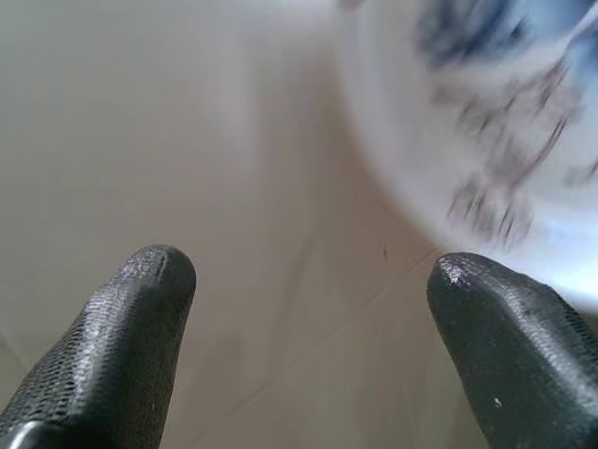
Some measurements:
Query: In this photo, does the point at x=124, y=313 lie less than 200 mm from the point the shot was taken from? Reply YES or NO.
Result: YES.
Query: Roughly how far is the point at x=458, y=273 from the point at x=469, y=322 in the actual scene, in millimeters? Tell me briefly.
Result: Around 10 mm, point to point.
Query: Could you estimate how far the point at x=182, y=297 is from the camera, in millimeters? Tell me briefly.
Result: 90 mm or so.
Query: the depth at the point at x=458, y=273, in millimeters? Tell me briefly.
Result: The depth is 91 mm.
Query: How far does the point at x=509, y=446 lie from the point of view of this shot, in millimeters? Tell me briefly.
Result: Looks like 72 mm.
